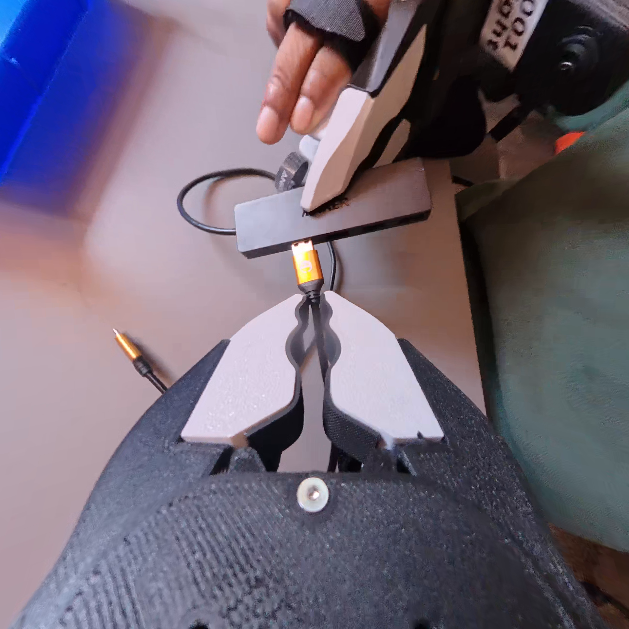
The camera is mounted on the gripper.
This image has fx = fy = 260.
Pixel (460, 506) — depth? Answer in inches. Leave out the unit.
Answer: 1.9
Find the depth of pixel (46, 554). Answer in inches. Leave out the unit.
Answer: 6.0
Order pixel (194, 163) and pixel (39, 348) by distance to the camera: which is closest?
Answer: pixel (39, 348)
